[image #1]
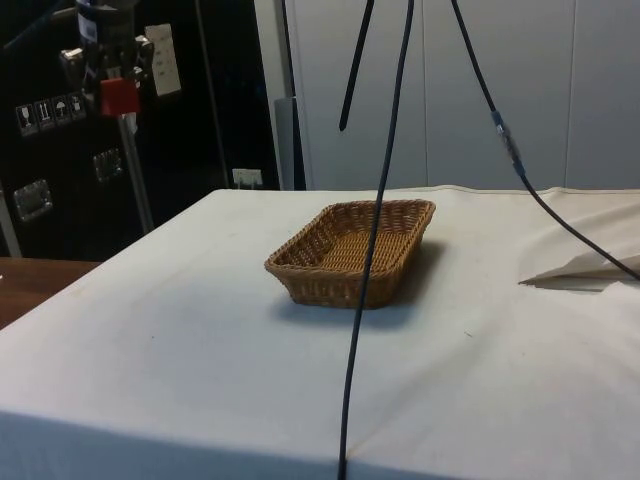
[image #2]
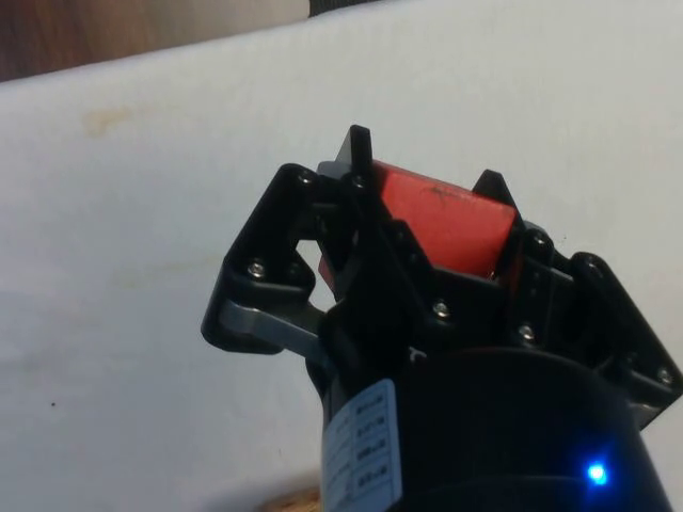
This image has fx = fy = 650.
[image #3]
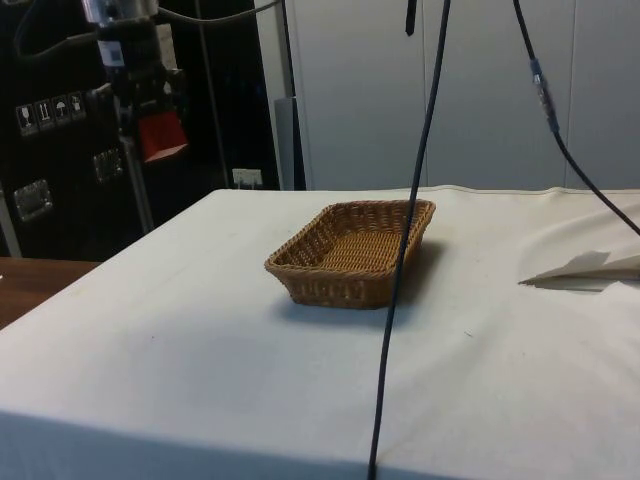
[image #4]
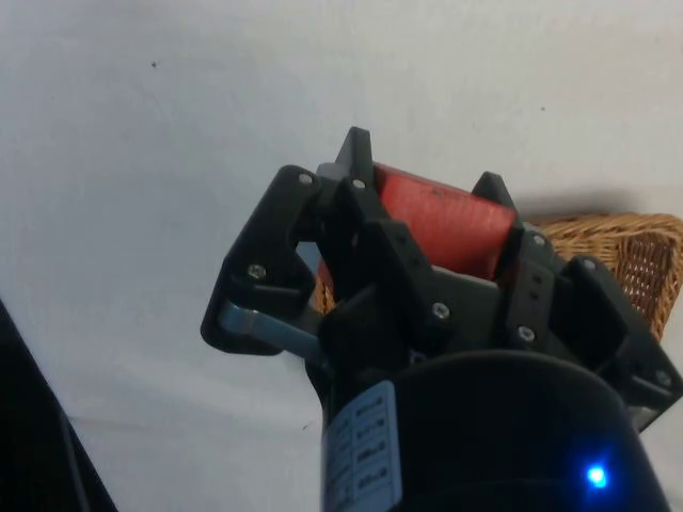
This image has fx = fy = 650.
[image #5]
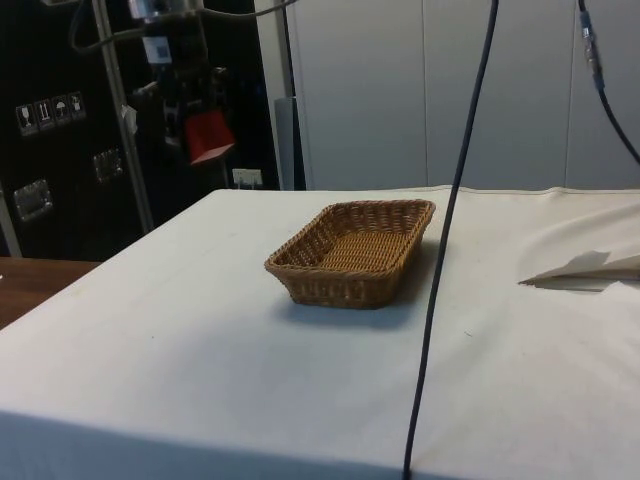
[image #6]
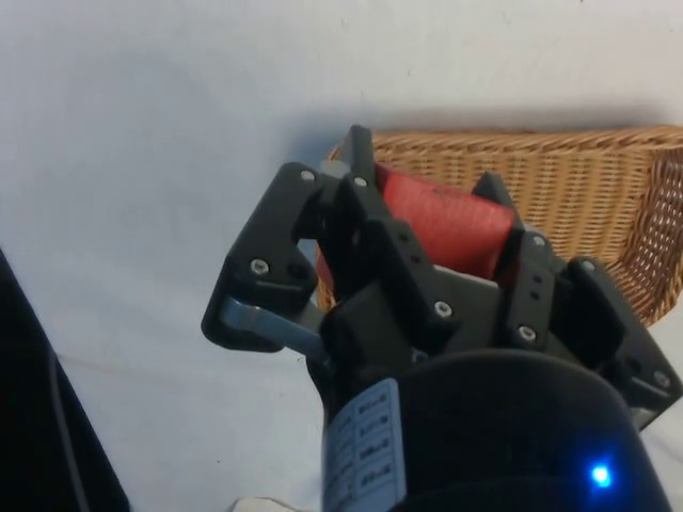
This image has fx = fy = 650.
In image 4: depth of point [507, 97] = 47.3 cm.
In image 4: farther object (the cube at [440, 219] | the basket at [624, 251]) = The basket.
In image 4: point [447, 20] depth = 43.3 cm.
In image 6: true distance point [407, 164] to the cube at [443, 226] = 30.4 cm.
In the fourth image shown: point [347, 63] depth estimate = 44.5 cm.
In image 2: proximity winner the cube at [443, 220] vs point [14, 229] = The cube at [443, 220].
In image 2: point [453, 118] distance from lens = 52.4 cm.
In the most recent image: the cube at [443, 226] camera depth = 19.4 cm.
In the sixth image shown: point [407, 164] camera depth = 49.0 cm.
